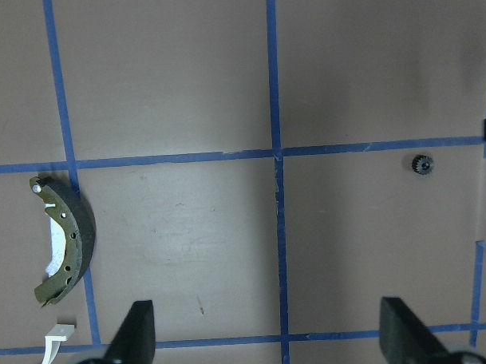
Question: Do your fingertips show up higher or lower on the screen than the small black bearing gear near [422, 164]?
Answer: lower

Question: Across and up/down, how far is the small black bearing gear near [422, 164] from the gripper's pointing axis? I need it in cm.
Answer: right 20.0, up 3.7

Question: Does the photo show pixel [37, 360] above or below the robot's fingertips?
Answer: below

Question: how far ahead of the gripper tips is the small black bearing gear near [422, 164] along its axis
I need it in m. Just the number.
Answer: 0.274

